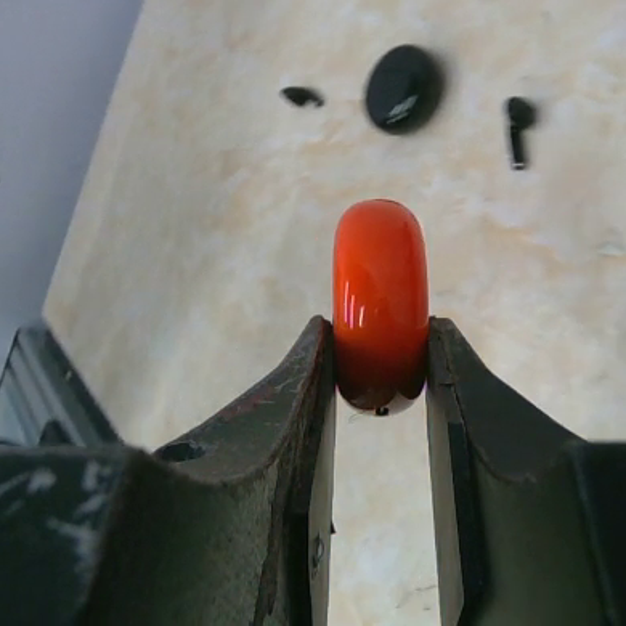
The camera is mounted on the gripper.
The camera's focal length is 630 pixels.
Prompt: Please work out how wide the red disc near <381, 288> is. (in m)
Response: I'd put it at 0.019 m.

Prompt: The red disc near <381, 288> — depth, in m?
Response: Depth: 0.126 m.

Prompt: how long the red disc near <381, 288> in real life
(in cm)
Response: I'd say 4.6 cm.

